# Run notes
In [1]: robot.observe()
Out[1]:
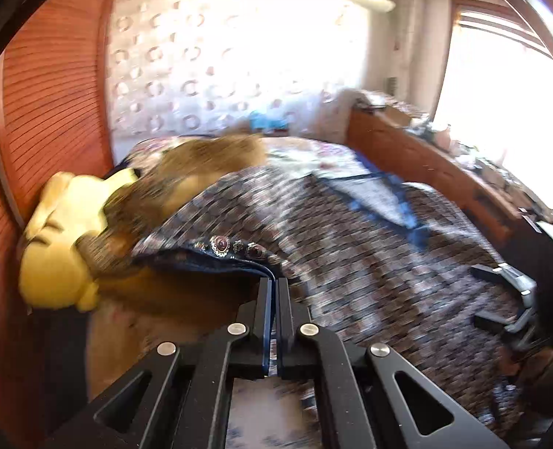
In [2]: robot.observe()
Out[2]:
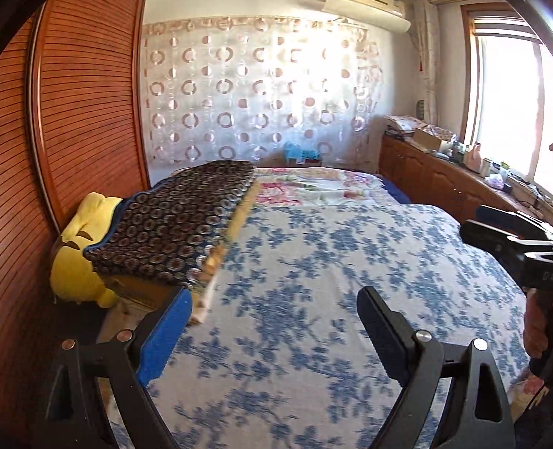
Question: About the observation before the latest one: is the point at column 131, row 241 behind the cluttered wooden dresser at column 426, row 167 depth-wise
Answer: No

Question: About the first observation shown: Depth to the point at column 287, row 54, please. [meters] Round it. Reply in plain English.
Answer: Around 1.6 meters.

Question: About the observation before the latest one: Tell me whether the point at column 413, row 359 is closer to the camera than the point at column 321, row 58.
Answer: Yes

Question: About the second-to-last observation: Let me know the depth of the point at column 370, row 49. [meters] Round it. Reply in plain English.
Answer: Estimated at 1.7 meters.

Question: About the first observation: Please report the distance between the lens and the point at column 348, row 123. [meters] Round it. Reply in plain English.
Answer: About 2.1 meters from the camera.

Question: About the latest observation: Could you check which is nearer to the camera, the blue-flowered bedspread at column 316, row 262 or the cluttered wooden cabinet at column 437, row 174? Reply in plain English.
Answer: Looks like the blue-flowered bedspread.

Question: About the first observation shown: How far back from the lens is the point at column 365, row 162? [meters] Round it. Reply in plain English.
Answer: Close to 1.4 meters.

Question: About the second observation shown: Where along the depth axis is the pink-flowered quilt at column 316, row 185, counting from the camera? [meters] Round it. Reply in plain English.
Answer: It's 1.2 meters away.

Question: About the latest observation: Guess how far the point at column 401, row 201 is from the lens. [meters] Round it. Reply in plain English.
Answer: It's about 1.2 meters away.

